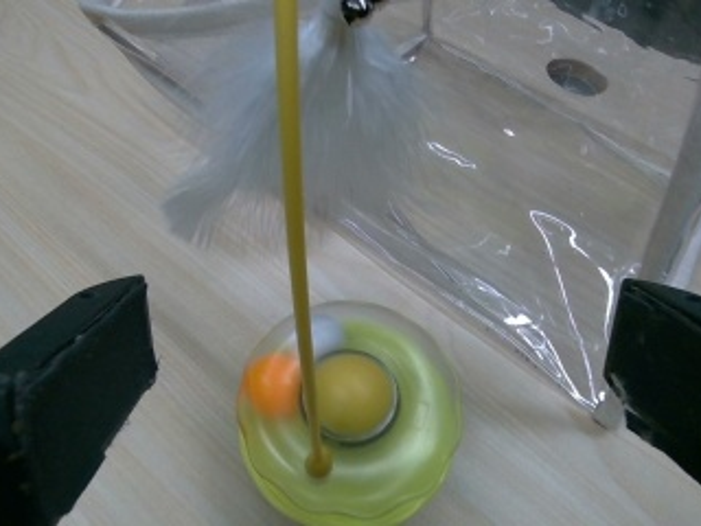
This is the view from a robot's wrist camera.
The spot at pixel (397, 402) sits 18 centimeters from the camera.
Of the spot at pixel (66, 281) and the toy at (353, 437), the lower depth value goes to the toy at (353, 437).
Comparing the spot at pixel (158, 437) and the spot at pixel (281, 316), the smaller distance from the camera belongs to the spot at pixel (158, 437).
